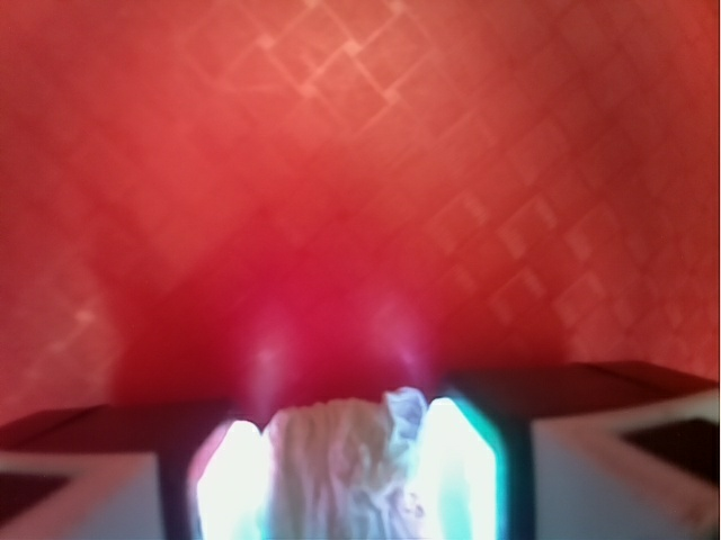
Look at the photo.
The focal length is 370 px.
<question>How far back from the lens is pixel column 201, row 403 in millimeters? Just the number.</question>
<answer>62</answer>
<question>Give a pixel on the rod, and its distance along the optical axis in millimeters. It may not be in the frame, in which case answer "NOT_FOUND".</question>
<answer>NOT_FOUND</answer>
<question>distance from camera to the wrinkled paper in millimeters? Just the number. It may not be in the frame, in which case answer "NOT_FOUND".</question>
<answer>63</answer>
